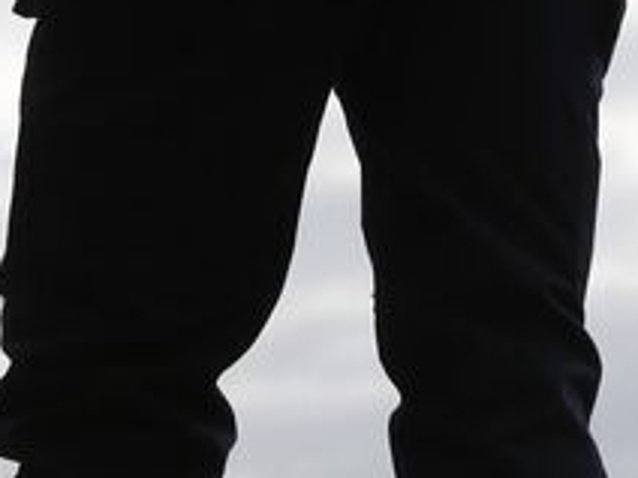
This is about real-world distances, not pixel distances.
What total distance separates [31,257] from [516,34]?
0.44 metres

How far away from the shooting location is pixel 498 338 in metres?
2.14

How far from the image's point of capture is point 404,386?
7.23 feet

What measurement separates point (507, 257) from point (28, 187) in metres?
0.40

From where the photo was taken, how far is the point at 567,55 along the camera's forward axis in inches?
87.3

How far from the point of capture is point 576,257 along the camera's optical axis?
2.22 m

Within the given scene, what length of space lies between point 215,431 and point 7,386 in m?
0.17

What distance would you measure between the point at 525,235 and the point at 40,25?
44 centimetres

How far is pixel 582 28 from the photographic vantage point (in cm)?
225

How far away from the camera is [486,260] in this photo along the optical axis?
84.6 inches

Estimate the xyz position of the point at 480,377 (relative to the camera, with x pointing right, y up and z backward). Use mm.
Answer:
(130, -112, -2130)

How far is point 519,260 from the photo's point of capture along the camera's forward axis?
7.07 feet

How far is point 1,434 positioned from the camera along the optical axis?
2.11 meters

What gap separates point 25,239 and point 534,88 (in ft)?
1.44

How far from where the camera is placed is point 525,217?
217 cm

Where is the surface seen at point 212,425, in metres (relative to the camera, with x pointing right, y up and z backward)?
(-0.09, -0.15, -2.12)

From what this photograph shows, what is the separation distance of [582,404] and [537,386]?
0.07 m

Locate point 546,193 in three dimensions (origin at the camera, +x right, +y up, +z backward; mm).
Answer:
(190, 38, -2188)
